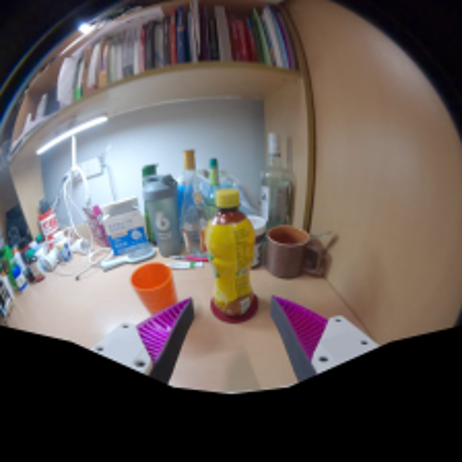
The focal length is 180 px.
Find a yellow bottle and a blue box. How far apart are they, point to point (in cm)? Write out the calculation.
Yellow bottle: pixel (234, 256), depth: about 22.6 cm
Blue box: pixel (126, 227), depth: about 48.0 cm
Difference in the image plane: about 32.4 cm
Depth difference = 48.0 - 22.6 = 25.4 cm
Distance = sqrt(difference in the image plane^2 + depth difference^2) = sqrt(32.4^2 + 25.4^2) = 41.2 cm
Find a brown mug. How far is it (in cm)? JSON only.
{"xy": [289, 252], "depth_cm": 35.5}
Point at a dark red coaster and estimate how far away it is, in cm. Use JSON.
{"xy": [234, 318], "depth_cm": 28.9}
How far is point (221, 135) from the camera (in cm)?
61.5
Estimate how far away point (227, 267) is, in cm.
23.3
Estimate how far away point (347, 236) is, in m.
0.292
